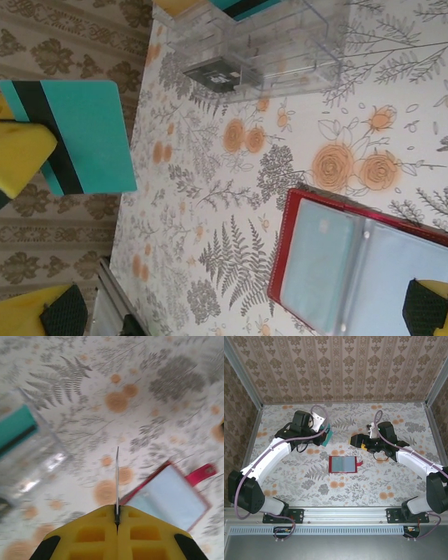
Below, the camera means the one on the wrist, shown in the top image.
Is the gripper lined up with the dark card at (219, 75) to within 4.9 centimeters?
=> Yes.
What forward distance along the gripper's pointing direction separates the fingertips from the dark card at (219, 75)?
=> Around 11.8 inches forward.
